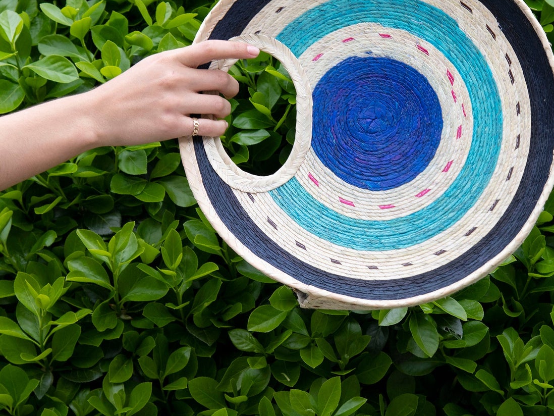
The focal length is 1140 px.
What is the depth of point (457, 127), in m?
1.131
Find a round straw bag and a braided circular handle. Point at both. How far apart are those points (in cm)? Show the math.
Round straw bag: at (387, 121), depth ≈ 117.0 cm
Braided circular handle: at (300, 131), depth ≈ 110.1 cm
Difference in the image plane ≈ 8.6 cm
Depth difference = 117.0 - 110.1 = 6.9 cm
Total distance = √(difference in the image plane² + depth difference²) = √(8.6² + 6.9²) = 11.0 cm
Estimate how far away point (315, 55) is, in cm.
113.7
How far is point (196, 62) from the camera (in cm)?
98.0
